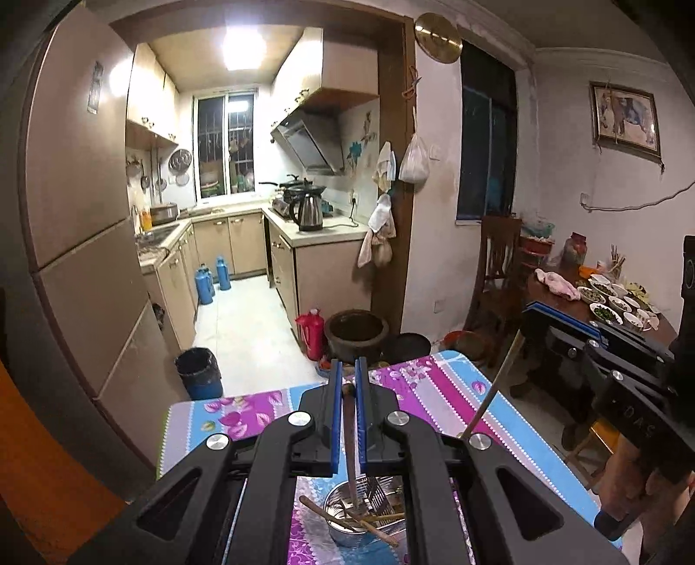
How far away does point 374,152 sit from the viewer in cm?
151.4

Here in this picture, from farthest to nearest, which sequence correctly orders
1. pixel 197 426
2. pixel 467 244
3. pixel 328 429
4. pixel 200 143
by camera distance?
pixel 200 143
pixel 467 244
pixel 197 426
pixel 328 429

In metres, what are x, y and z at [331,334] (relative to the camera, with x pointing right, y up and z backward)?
(-0.088, -0.226, -1.554)

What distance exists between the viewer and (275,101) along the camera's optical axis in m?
2.19

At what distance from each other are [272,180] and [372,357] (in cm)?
254.1

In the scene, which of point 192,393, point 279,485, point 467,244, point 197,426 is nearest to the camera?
point 279,485

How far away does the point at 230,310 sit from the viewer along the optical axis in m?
2.35

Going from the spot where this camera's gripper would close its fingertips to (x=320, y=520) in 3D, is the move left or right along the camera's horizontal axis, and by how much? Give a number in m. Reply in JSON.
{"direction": "left", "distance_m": 0.042}

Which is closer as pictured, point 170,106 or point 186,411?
point 186,411

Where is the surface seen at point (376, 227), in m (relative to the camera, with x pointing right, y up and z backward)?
(0.165, 0.376, -1.448)

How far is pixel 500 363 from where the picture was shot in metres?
1.62

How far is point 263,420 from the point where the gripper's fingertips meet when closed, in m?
0.47

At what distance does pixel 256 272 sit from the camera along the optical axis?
9.742 feet

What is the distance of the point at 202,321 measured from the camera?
215.0 cm

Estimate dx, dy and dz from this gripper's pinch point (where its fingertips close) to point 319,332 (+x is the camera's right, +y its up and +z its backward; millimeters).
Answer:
(-177, -199, -1572)

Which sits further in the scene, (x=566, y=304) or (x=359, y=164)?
(x=359, y=164)

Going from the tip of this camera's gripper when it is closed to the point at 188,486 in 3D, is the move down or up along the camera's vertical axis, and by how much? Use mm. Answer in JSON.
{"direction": "down", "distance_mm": 22}

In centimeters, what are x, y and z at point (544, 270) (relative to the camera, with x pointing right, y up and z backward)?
(148.2, 18.5, -159.5)

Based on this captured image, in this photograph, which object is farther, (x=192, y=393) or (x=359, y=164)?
(x=359, y=164)

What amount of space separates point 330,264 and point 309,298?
0.25m

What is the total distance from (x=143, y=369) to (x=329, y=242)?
119.7 centimetres

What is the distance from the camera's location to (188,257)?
2.10m

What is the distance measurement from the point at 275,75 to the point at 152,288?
2595mm

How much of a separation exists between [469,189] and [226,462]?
6.307 ft

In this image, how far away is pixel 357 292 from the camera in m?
1.82

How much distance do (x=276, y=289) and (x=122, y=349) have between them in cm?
211.7

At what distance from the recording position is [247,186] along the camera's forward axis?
303.0 cm
